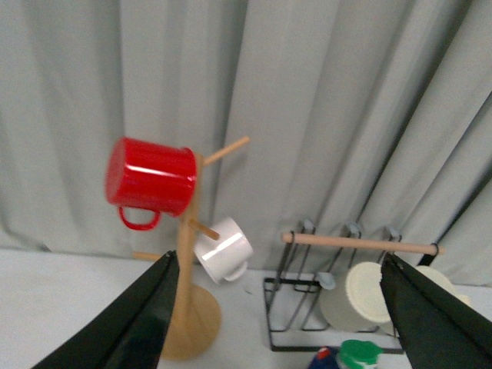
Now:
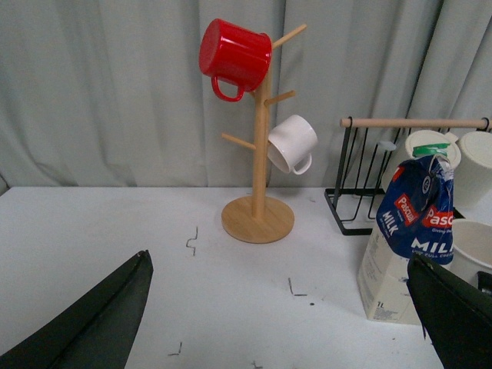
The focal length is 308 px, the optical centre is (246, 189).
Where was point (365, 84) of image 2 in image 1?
[317, 187]
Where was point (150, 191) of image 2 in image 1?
[63, 262]
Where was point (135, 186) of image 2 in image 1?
[47, 251]
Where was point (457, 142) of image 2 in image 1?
hidden
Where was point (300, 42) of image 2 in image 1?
[245, 144]
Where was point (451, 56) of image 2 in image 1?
[410, 176]
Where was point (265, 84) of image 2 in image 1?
[190, 206]
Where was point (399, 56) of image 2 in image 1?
[356, 169]
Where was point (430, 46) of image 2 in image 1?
[390, 161]
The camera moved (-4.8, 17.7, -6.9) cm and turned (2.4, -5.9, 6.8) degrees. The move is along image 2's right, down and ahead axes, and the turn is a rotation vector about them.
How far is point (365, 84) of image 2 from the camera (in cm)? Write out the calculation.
In image 1: (317, 187)
Lens distortion: small
Corrected for the turn = (317, 187) rotated by (-2.4, 5.9, -6.8) degrees = (351, 189)
Parallax in y = 189 - 84 = 105 px
Pixels from centre = 189 - 189 = 0 px
Depth = (focal length · move down - pixels from centre · move ahead) / parallax = (308 · 17.7 - 0 · (-6.9)) / 105 = (5451.6 - 0) / 105 = 5451.6 / 105 = 51.9 cm
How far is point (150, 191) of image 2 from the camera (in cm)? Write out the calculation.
In image 1: (63, 262)
Lens distortion: small
Corrected for the turn = (63, 262) rotated by (-2.4, 5.9, -6.8) degrees = (112, 290)
Parallax in y = 290 - 191 = 99 px
Pixels from centre = 290 - 189 = 101 px
Depth = (focal length · move down - pixels from centre · move ahead) / parallax = (308 · 17.7 - 101 · (-6.9)) / 99 = (5451.6 - (-696.9)) / 99 = 6148.5 / 99 = 62.1 cm
